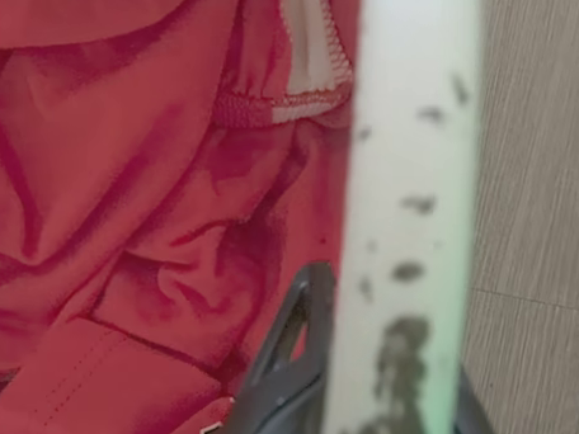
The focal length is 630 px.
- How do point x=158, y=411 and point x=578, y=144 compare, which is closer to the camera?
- Point x=158, y=411 is in front.
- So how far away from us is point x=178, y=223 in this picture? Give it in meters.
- Somewhere near 0.221 m.
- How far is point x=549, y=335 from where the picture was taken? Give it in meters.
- Maybe 0.443 m.
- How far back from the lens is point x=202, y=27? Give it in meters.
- 0.188 m from the camera.
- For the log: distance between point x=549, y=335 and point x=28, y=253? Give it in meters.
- The distance is about 0.363 m.
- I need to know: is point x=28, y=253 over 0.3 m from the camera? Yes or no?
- no
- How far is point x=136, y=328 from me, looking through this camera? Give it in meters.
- 0.225 m, roughly.
